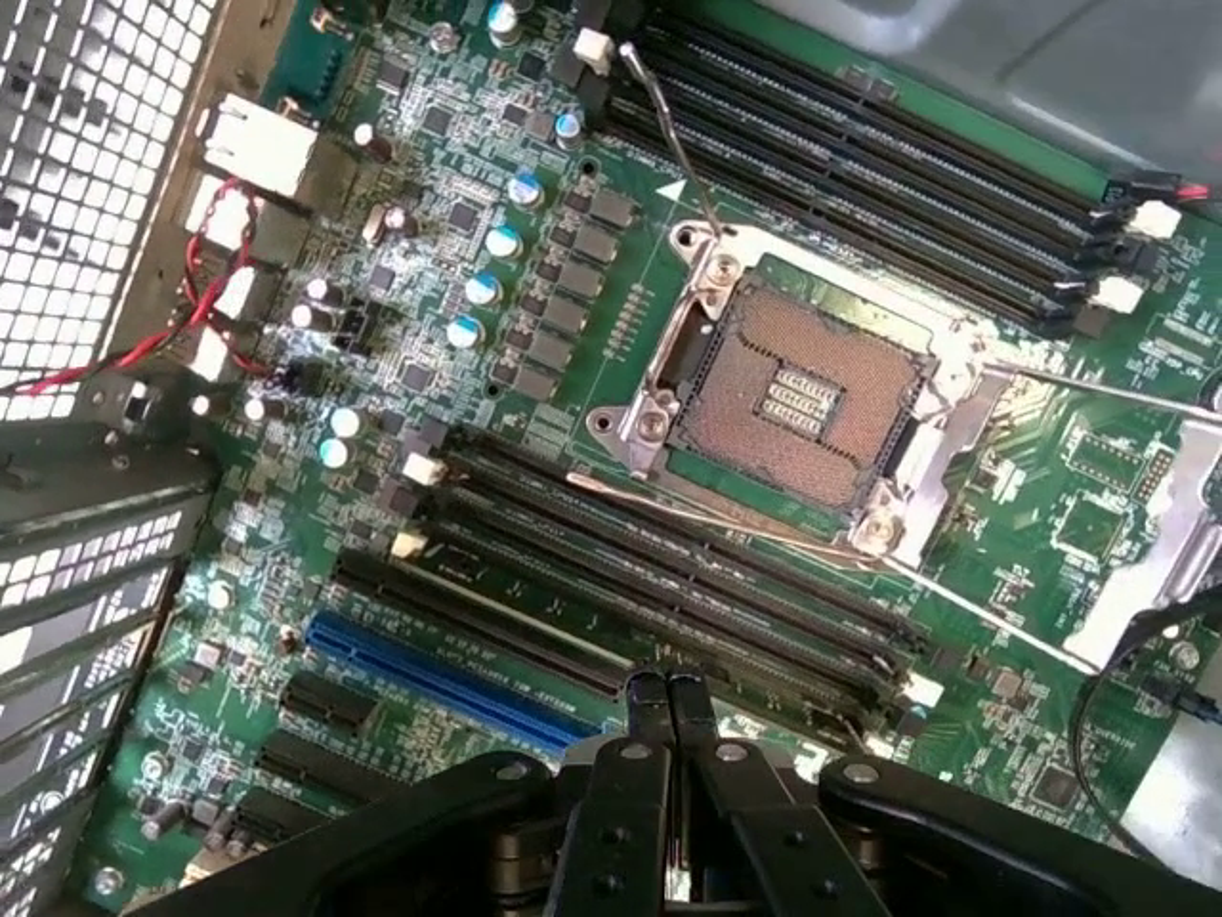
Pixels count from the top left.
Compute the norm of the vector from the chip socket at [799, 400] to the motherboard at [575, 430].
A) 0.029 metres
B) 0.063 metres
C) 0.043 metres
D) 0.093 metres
B) 0.063 metres
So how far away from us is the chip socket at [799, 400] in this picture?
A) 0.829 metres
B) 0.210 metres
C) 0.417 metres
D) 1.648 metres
B) 0.210 metres
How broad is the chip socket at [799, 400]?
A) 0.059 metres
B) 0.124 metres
A) 0.059 metres
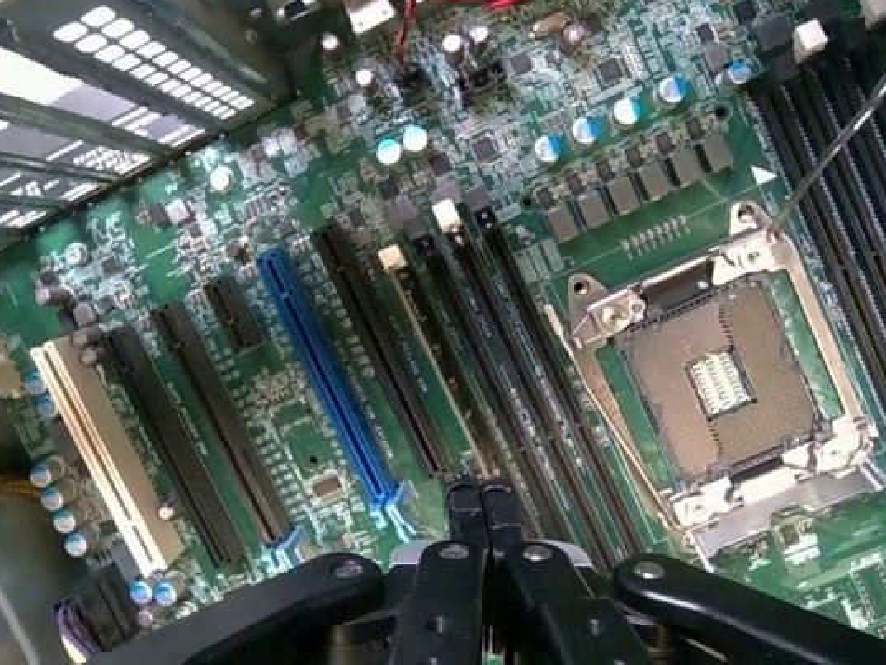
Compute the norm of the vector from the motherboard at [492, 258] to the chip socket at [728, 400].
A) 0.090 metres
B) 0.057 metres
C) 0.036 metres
A) 0.090 metres
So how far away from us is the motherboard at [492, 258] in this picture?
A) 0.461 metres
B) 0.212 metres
B) 0.212 metres
